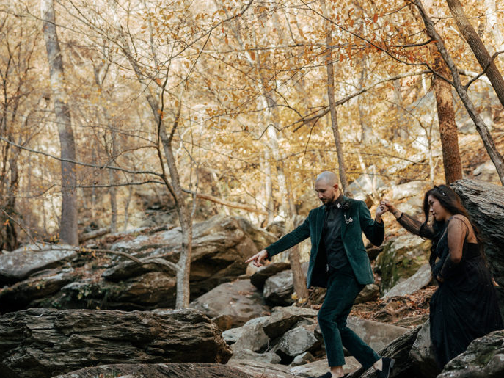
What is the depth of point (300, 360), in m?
7.809
